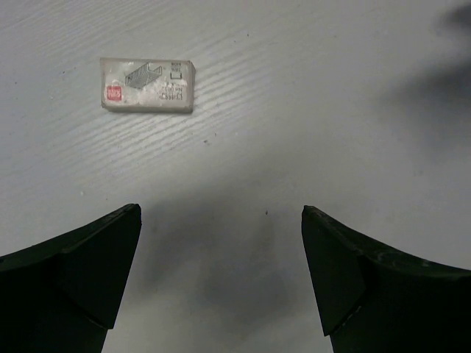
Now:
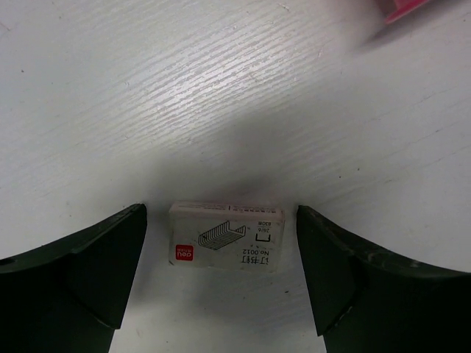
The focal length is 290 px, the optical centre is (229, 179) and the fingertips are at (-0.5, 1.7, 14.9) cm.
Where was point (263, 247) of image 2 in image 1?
[177, 84]
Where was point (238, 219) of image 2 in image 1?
[155, 61]
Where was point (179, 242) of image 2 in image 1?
[109, 83]
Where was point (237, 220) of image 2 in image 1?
[154, 62]
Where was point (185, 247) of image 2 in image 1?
[115, 88]
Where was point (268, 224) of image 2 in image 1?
[179, 64]
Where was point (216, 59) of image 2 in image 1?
out of view
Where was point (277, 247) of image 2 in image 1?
[188, 85]
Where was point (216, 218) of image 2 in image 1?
[138, 62]
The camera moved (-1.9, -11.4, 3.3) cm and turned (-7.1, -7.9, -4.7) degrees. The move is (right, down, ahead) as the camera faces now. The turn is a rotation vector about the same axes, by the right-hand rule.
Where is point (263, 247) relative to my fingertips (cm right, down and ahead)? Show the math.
Same point in image 1: (177, 84)
Lens distortion: small
Without the rotation = (177, 84) rotated by (7.1, 7.9, 4.7) degrees = (226, 41)
Shift in y = 41 - 247 = -206 px
Pixels from centre = 41 - 179 = -138 px
Depth = (focal length * move down - pixels from centre * move ahead) / shift = (290 * (-11.4) - (-138) * 3.3) / (-206) = (-3306 - (-455.4)) / (-206) = -2850.6 / (-206) = 13.8 cm
Right of the camera = (x - centre x) * depth / focal length = (263 - 229) * 13.8 / 290 = 1.6 cm
Down from the camera = (y - centre y) * depth / focal length = (247 - 179) * 13.8 / 290 = 3.2 cm
Offset = (right, down, depth) - fingertips = (1.6, 3.2, 13.8) - (-0.5, 1.7, 14.9) = (2.1, 1.5, -1.1) cm
Between the fingers? maybe
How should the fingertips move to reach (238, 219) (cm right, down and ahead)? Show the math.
Same point in image 1: (155, 61)
Lens distortion: small
Without the rotation = (155, 61) rotated by (7.1, 7.9, 4.7) degrees = (205, 16)
Shift in y = 16 - 219 = -203 px
Pixels from centre = 16 - 179 = -163 px
Depth = (focal length * move down - pixels from centre * move ahead) / shift = (290 * (-11.4) - (-163) * 3.3) / (-203) = (-3306 - (-537.9)) / (-203) = -2768.1 / (-203) = 13.6 cm
Right of the camera = (x - centre x) * depth / focal length = (238 - 229) * 13.6 / 290 = 0.4 cm
Down from the camera = (y - centre y) * depth / focal length = (219 - 179) * 13.6 / 290 = 1.9 cm
Offset = (right, down, depth) - fingertips = (0.4, 1.9, 13.6) - (-0.5, 1.7, 14.9) = (0.9, 0.2, -1.3) cm
Between the fingers? yes
